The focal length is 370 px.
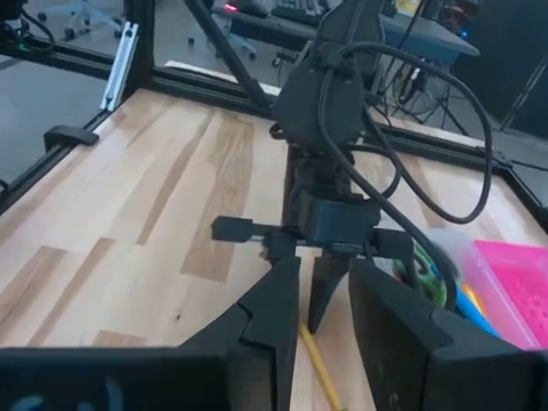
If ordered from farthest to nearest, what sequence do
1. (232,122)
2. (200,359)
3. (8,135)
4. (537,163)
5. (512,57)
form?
(512,57), (537,163), (8,135), (232,122), (200,359)

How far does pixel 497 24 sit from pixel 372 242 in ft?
15.050

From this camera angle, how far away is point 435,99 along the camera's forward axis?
3325 mm

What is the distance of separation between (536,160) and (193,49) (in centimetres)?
324.6

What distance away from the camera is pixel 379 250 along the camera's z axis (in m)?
0.357

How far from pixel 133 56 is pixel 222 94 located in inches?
6.32

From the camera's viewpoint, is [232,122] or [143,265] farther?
[232,122]

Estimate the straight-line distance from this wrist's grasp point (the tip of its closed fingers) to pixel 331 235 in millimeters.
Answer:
195

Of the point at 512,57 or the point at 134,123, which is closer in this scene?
the point at 134,123

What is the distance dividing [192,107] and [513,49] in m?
4.141

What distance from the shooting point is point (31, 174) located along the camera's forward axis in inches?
17.09

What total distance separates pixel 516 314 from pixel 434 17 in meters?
1.470

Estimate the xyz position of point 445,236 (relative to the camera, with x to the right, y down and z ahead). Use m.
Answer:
(0.215, 0.039, 0.453)

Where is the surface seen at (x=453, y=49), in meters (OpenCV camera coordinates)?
(0.556, -0.482, 1.123)

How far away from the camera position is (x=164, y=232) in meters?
0.408

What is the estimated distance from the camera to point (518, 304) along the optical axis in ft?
1.402

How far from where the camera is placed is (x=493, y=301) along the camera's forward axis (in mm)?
392

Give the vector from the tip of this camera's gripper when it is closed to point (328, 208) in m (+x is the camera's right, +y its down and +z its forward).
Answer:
(0.028, -0.017, 0.187)

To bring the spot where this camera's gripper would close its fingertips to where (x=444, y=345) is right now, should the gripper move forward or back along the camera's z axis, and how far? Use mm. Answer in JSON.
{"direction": "back", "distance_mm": 51}

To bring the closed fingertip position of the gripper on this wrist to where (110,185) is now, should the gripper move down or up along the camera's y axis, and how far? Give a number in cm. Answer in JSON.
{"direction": "up", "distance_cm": 4.3}

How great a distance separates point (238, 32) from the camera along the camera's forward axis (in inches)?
43.21

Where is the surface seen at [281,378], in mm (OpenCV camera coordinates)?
(1, 32, 68)

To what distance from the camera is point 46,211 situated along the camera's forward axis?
0.393 meters

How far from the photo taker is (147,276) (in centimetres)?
35.6

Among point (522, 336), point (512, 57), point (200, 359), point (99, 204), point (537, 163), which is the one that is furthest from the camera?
point (512, 57)

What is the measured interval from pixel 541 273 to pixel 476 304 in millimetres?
154

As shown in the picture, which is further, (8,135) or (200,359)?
(8,135)
